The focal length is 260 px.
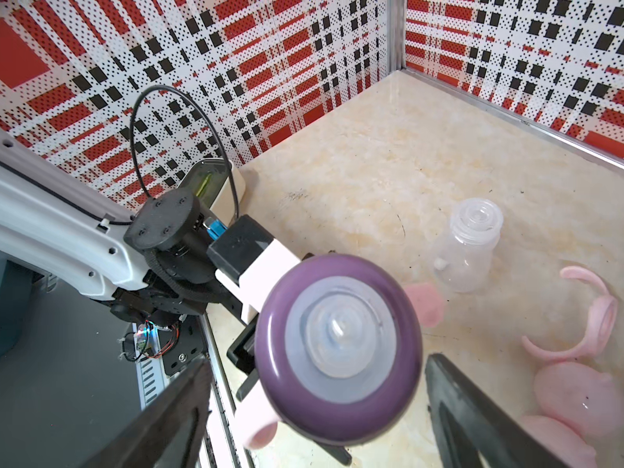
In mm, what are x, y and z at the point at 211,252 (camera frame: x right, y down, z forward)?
(-57, 10, 149)

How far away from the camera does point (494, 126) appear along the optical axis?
557mm

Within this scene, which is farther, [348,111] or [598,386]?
[348,111]

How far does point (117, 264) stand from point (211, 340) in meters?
0.232

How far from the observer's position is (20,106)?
0.451 m

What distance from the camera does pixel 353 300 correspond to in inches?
3.91

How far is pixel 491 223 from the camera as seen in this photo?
0.297 metres

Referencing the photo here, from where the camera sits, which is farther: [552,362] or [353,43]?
[353,43]

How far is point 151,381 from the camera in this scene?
42.9cm

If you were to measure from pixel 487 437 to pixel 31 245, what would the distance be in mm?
375

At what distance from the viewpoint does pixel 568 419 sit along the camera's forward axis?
0.279 meters

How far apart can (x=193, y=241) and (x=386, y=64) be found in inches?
31.69

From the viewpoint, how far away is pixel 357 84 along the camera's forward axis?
777 mm

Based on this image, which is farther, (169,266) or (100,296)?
(100,296)

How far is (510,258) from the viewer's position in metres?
0.404

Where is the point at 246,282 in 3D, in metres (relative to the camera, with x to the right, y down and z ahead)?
(-0.035, 0.024, 0.142)

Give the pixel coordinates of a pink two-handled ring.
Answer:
(594,319)

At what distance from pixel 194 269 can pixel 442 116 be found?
62.5 centimetres
